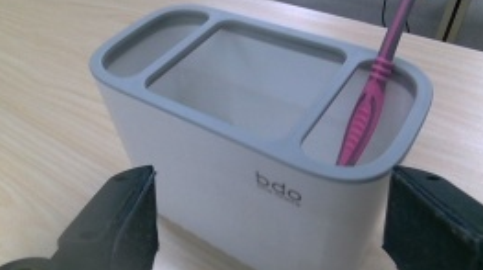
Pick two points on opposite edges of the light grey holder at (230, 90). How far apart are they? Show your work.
Real span ≈ 12.8 cm
Opposite edges: (200, 237), (282, 27)
Span in pixels = √((282 - 200)² + (237 - 27)²) = 225 px
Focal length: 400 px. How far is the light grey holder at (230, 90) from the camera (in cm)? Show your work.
Distance from the camera = focal length × real span / span in pixels = 400 × 12.8 / 225 = 22.8 cm
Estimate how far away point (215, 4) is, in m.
0.461
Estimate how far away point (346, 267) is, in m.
0.190
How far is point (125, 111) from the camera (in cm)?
18.8
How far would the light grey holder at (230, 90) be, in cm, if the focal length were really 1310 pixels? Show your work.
Distance from the camera = focal length × real span / span in pixels = 1310 × 12.8 / 225 = 74.5 cm
